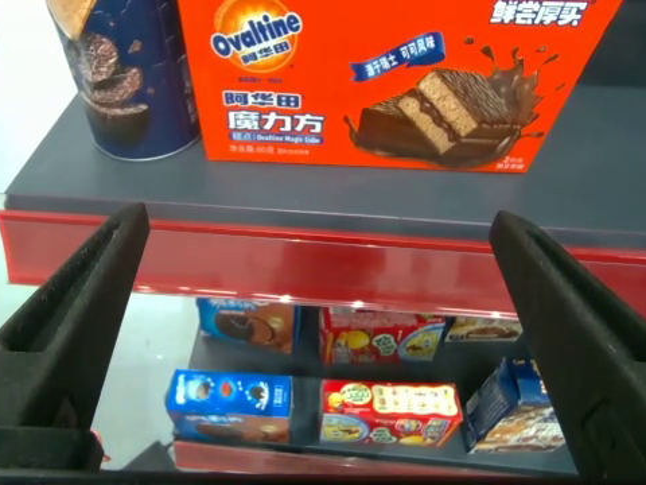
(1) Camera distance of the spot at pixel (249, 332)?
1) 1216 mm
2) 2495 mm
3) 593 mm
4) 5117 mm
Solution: 3
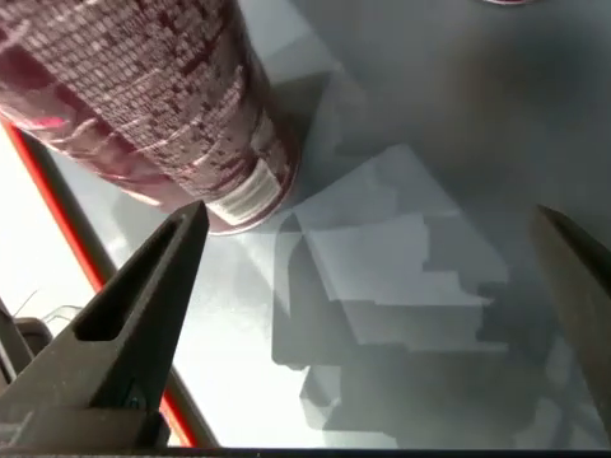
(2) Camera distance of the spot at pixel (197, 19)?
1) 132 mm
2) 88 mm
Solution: 2
